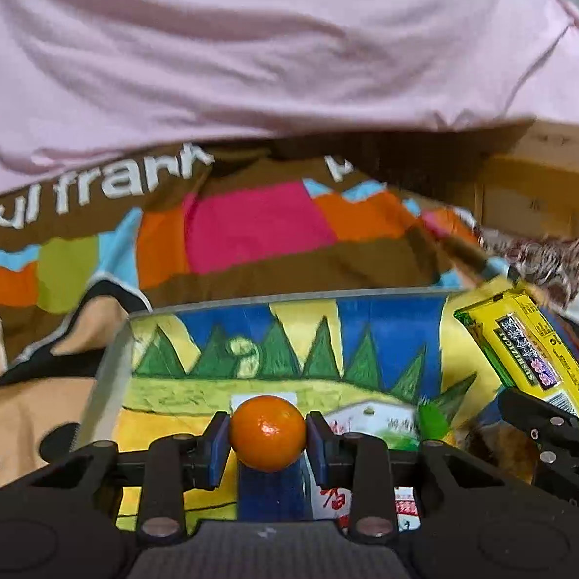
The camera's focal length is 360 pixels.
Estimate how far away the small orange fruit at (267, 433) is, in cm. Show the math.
Real span ≈ 2.9 cm
Opposite edges: (267, 395), (267, 471)
Span in pixels = 471 − 395 = 76 px
Distance from the camera = focal length × real span / span in pixels = 360 × 2.9 / 76 = 13.7 cm
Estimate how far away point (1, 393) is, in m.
0.22
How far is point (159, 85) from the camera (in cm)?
39.8
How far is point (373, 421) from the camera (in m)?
0.21
